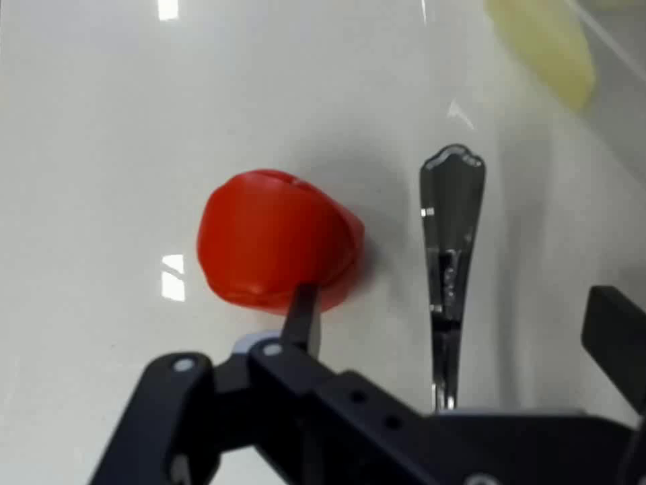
**Question:** Compared with the point at x=459, y=271, is the point at x=566, y=123 closer to the camera?
A. Yes
B. No
**Answer:** B

**Question:** Estimate depth: the point at x=167, y=127.
A. 9 inches
B. 14 inches
**Answer:** A

**Question:** How far is the point at x=198, y=296 from where the picture was taken?
A. 9 inches
B. 12 inches
C. 25 inches
D. 17 inches
**Answer:** A

**Question:** How far into the scene is the point at x=51, y=374, counting from the camera?
A. 13 inches
B. 6 inches
C. 4 inches
D. 9 inches
**Answer:** D

**Question:** What depth does the camera see the point at x=95, y=145 at?
A. 25 inches
B. 16 inches
C. 10 inches
**Answer:** C

**Question:** Work out how far the point at x=573, y=456 is from the camera's viewpoint.
**Answer:** 3 inches

**Question:** what's the real distance the point at x=95, y=145 to the point at x=198, y=296
A. 4 inches
B. 6 inches
**Answer:** A

